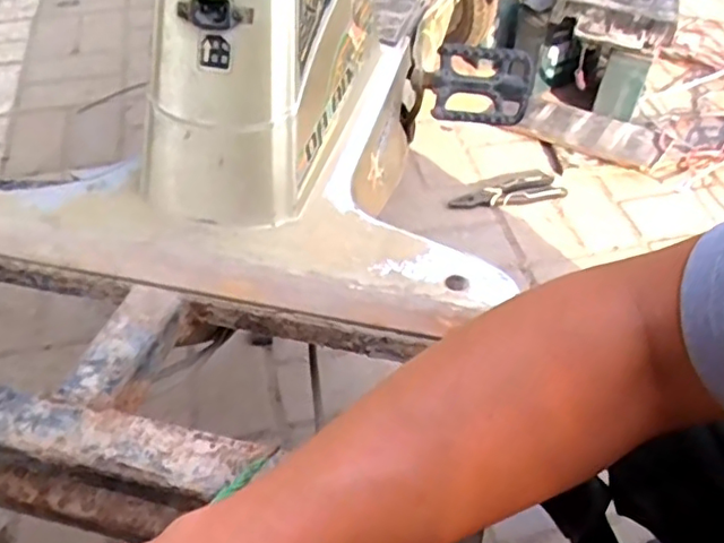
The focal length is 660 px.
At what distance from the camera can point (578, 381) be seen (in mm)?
262

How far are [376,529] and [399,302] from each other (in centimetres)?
23.8

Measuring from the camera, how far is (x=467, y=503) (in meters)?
0.264

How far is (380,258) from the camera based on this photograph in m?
0.511

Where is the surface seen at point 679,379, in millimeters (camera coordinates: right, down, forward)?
(134, 46, 276)

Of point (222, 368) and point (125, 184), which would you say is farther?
point (222, 368)

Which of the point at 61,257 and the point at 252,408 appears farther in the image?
the point at 252,408

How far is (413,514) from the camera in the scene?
257mm

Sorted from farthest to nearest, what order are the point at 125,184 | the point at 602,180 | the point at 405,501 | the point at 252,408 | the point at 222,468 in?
the point at 602,180 > the point at 252,408 > the point at 125,184 > the point at 222,468 > the point at 405,501

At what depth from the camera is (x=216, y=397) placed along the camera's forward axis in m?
0.848

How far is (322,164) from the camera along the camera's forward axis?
57.7 cm

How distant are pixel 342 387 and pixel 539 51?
73.6 cm

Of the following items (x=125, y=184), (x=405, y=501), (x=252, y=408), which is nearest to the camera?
(x=405, y=501)

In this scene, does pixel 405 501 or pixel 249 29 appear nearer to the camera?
pixel 405 501

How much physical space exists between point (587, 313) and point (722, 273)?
0.173 ft

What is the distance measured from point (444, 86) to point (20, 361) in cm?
65.0

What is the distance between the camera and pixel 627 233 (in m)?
1.013

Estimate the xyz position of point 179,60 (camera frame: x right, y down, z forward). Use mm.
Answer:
(-140, -162, 515)

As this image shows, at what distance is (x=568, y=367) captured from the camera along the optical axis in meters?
0.262

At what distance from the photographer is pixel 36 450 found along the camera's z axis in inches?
15.84

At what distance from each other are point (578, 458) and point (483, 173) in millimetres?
915

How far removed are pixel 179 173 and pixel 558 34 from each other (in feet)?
2.664

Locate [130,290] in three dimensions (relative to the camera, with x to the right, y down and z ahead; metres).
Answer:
(-0.172, 0.014, 0.500)
